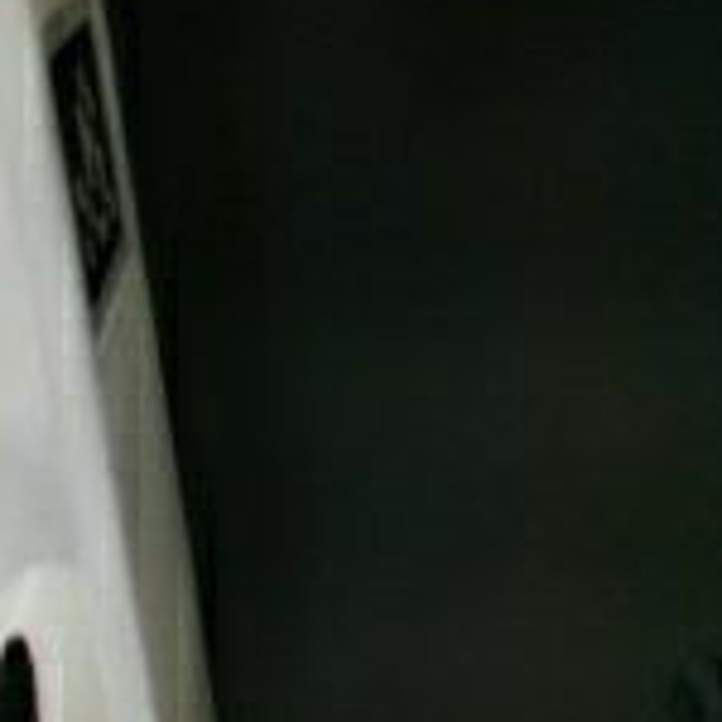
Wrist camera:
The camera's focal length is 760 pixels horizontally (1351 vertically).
From where the picture was taken, pixel (339, 363) is about 135 mm away.
The distance between the camera and pixel (166, 382) comes out to 133 mm.
From where the picture was taken, pixel (709, 397) is about 143 mm away.
